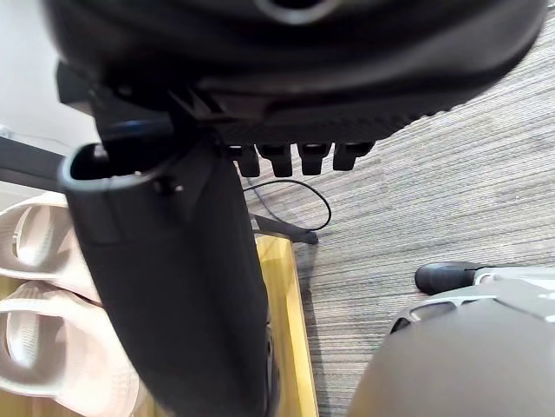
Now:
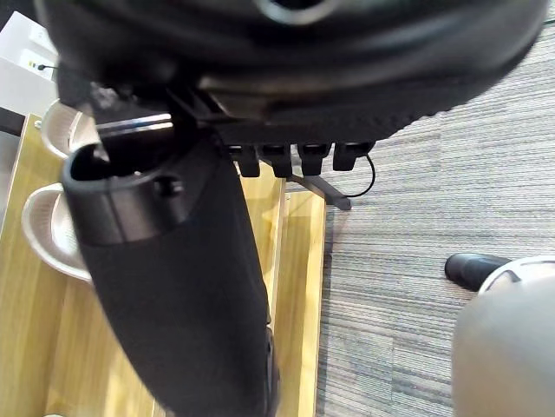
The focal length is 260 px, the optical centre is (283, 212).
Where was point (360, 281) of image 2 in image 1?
[342, 310]
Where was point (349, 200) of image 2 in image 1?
[314, 233]
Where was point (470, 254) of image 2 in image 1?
[435, 264]
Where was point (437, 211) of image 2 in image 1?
[395, 229]
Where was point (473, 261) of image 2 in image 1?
[438, 270]
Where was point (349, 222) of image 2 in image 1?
[319, 254]
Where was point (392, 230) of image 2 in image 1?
[360, 254]
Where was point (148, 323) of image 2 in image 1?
on the gripper
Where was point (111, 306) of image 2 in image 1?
on the gripper
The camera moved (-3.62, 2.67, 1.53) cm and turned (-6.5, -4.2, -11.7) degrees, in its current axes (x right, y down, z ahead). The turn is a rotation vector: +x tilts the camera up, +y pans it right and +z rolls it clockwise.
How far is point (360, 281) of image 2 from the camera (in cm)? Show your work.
In image 1: (342, 310)
Lens distortion: small
Corrected for the turn = (342, 310) rotated by (6.5, 4.2, 11.7) degrees = (342, 291)
Parallax in x = 342 - 360 = -18 px
Pixels from centre = 342 - 283 = 59 px
Depth = (focal length * move right - pixels from centre * move ahead) / parallax = (260 * (-3.62) - 59 * 1.53) / (-18) = (-941.2 - 90.27) / (-18) = -1031.47 / (-18) = 57.3 cm
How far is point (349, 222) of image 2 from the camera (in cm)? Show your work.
In image 1: (319, 254)
Lens distortion: small
Corrected for the turn = (319, 254) rotated by (6.5, 4.2, 11.7) degrees = (332, 233)
Parallax in x = 332 - 349 = -17 px
Pixels from centre = 332 - 283 = 49 px
Depth = (focal length * move right - pixels from centre * move ahead) / parallax = (260 * (-3.62) - 49 * 1.53) / (-17) = (-941.2 - 74.97) / (-17) = -1016.17 / (-17) = 59.8 cm
